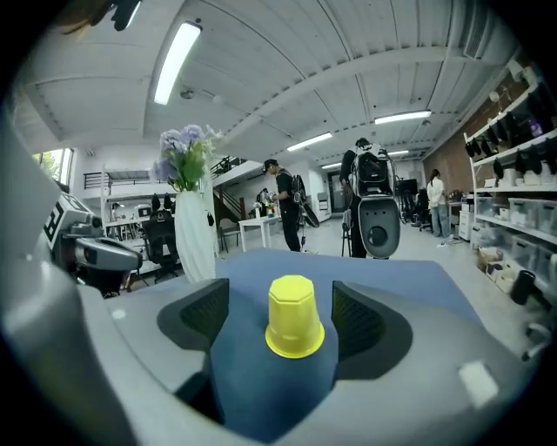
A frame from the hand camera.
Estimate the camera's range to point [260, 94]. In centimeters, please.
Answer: 176.6 cm or so.
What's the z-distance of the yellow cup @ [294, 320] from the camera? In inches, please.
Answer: Estimated at 4.3 in.
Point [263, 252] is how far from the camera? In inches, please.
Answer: It's roughly 19.0 in from the lens.
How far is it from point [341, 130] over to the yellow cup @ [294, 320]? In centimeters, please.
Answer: My estimate is 419.4 cm.
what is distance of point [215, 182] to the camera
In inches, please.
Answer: That's 222.2 in.
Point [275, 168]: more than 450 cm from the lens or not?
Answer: no
